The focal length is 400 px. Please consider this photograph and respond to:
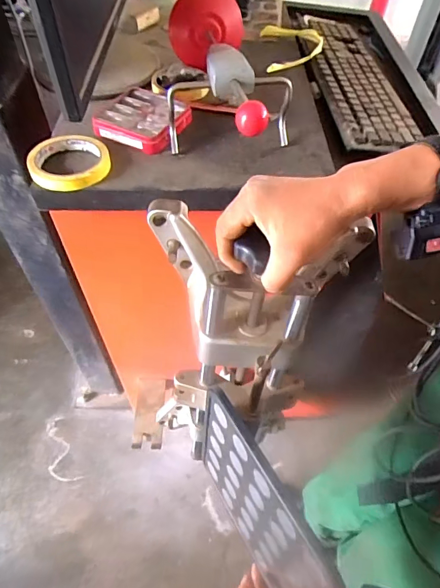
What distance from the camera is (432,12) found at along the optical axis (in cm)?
215.9

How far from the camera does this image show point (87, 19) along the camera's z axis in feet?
3.45

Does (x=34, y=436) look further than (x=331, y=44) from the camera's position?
Yes

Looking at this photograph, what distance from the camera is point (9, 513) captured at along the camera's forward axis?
113.5cm

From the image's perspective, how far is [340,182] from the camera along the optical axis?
0.34m

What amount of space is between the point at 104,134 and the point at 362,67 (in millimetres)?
462

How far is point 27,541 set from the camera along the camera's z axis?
1095mm

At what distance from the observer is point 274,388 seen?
525 millimetres

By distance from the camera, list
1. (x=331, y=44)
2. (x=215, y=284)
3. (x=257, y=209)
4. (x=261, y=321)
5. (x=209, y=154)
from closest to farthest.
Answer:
(x=257, y=209), (x=215, y=284), (x=261, y=321), (x=209, y=154), (x=331, y=44)

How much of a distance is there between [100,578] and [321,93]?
1.24 meters

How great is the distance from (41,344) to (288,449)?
92.6 cm

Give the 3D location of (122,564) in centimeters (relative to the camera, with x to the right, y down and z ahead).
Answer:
(-25.9, 71.8, 106.8)

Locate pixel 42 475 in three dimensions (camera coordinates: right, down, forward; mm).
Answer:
(-524, 534, 1190)

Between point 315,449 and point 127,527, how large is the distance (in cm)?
59.0

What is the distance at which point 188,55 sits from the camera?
0.64 meters

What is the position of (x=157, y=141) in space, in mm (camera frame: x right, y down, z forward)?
(-81, -199, 526)

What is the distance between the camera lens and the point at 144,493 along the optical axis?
115.1 cm

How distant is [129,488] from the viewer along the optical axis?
1.16 meters

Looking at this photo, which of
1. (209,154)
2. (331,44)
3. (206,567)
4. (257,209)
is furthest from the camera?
(206,567)

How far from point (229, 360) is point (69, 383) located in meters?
1.04

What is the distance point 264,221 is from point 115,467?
1.10m

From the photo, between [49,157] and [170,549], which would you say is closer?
[49,157]

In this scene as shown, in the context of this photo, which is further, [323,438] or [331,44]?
[323,438]
